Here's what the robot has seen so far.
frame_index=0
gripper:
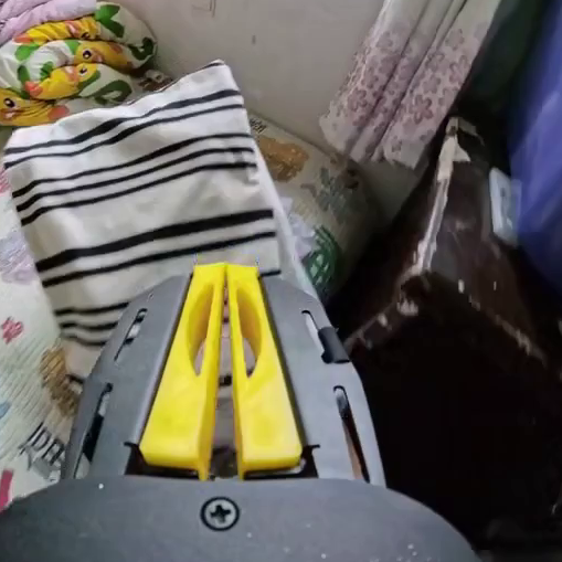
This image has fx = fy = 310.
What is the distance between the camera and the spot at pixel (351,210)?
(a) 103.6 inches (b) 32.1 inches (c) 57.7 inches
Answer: b
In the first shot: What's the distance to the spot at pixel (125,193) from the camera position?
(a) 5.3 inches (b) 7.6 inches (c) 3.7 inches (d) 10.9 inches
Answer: d
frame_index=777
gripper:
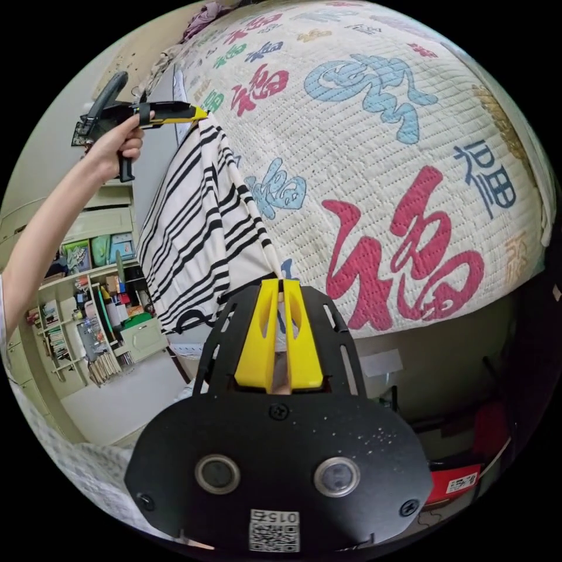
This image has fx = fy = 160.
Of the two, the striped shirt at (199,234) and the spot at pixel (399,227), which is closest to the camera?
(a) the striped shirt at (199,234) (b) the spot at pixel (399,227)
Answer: b
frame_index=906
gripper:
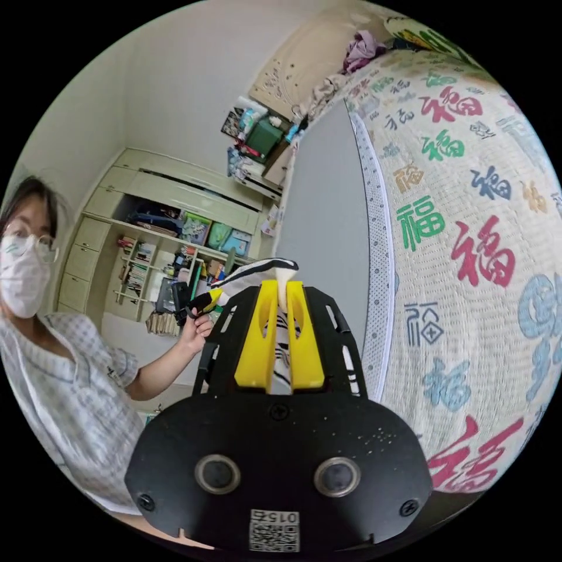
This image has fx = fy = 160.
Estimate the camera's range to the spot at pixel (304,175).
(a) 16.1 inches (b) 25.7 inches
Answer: b
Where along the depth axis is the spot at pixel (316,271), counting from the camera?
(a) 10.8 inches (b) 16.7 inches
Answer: b
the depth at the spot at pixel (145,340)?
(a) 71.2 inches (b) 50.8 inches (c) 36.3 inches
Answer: a
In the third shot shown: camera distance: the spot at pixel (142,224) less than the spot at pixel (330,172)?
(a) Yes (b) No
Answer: b
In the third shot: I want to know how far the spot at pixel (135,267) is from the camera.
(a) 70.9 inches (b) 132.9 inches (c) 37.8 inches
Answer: a
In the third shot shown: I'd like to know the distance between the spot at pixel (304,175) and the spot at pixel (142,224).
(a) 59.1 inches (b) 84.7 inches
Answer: b
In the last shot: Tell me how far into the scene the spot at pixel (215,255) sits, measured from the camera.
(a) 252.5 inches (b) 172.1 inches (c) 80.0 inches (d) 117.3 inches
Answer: c
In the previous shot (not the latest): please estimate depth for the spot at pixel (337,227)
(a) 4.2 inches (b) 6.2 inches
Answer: b
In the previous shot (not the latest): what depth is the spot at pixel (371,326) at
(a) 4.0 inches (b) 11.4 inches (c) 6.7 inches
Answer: c
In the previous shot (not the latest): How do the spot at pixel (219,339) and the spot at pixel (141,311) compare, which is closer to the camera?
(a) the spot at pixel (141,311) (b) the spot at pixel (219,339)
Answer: b
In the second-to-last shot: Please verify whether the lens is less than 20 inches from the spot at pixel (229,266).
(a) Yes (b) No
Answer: a
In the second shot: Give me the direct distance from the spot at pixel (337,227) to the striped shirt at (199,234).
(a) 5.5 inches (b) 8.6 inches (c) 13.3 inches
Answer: b
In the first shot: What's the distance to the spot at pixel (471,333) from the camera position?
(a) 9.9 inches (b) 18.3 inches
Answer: a
